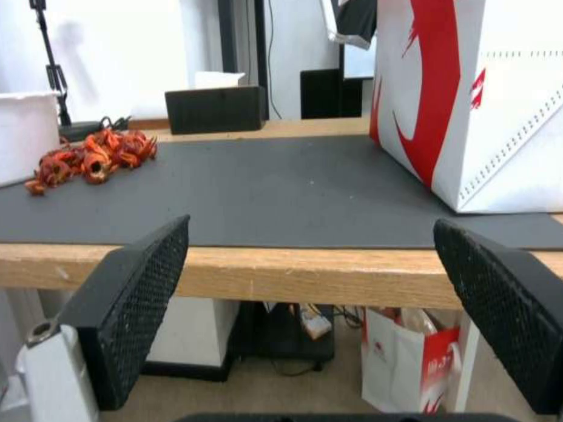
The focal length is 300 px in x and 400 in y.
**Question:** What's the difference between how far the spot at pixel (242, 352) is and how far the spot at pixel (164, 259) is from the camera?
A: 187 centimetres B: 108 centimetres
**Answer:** B: 108 centimetres

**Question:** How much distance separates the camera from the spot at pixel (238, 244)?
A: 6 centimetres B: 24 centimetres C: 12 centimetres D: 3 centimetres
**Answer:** B: 24 centimetres

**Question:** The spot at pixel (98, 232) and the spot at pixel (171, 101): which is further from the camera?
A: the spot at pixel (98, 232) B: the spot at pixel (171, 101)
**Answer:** B: the spot at pixel (171, 101)

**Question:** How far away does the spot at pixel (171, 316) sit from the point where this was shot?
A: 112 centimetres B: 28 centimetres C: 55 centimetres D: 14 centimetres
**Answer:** A: 112 centimetres

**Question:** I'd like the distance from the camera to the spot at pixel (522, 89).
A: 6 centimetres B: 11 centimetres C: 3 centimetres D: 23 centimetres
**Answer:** D: 23 centimetres

